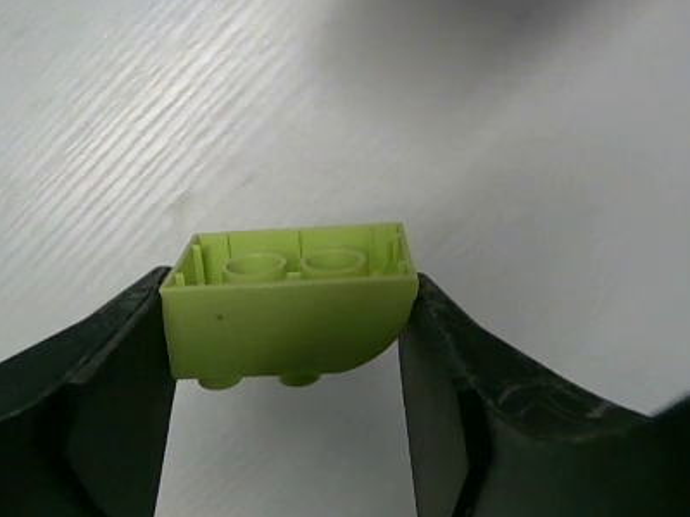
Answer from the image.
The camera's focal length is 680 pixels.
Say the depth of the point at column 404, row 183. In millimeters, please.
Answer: 249 millimeters
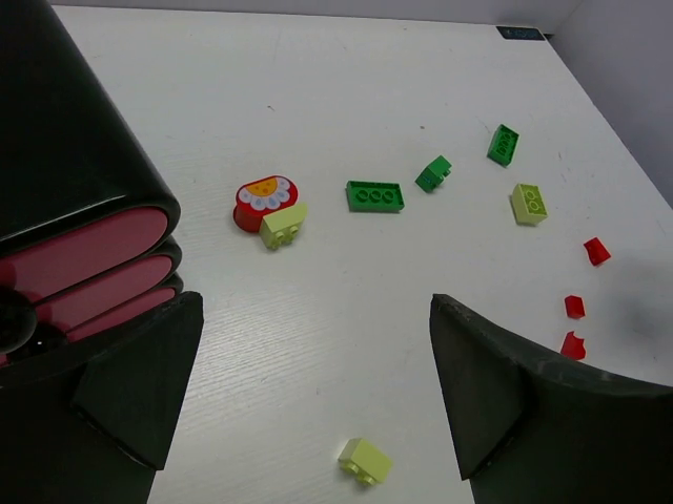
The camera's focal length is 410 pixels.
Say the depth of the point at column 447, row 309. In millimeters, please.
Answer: 127 millimeters
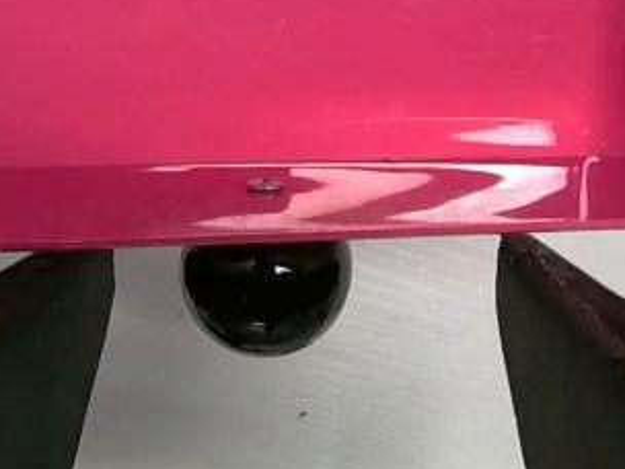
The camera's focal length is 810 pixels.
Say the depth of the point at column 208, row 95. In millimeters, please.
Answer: 154 millimeters
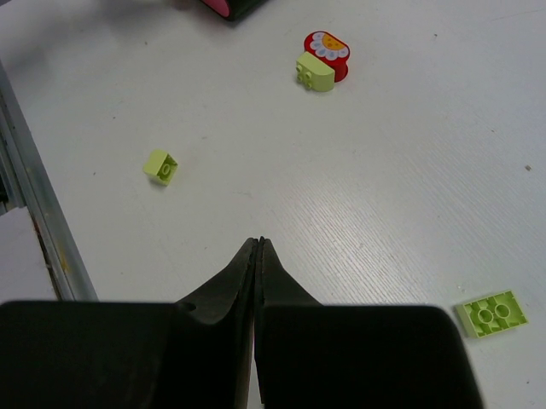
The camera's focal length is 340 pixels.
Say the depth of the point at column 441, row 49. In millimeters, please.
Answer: 427 millimeters
